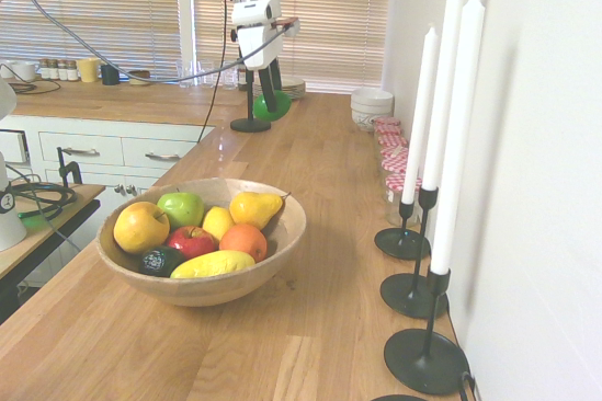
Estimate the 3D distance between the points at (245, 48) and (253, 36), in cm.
2.7
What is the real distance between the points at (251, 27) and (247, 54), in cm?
4.7
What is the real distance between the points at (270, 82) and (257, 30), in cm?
11.7
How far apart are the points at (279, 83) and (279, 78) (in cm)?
1.2
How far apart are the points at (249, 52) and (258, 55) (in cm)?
1.7
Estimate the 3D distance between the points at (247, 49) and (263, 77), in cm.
8.4
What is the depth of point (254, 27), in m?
0.760
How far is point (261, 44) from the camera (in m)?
0.758
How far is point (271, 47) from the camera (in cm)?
83.3
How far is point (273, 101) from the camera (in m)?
0.862
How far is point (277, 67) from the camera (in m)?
0.902
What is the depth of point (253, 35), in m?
0.757
